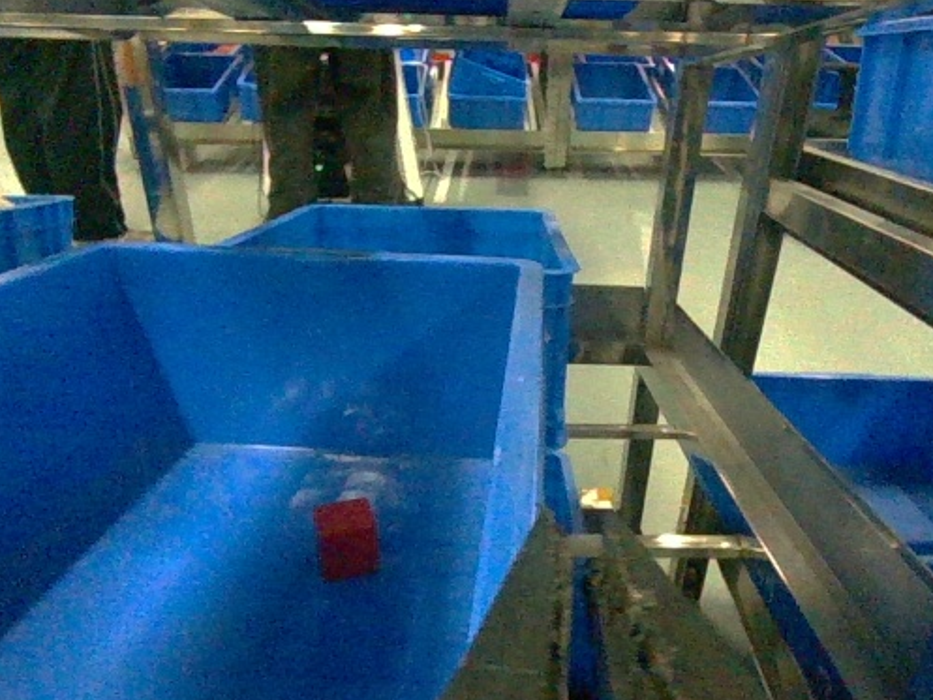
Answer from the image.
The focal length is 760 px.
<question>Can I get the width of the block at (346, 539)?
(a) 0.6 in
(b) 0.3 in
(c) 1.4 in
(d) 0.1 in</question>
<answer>c</answer>
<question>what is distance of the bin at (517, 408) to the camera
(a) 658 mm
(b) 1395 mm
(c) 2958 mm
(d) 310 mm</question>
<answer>d</answer>
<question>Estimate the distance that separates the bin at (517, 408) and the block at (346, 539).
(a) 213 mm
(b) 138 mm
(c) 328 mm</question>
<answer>a</answer>
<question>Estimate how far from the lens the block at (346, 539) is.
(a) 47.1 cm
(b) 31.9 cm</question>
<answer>a</answer>
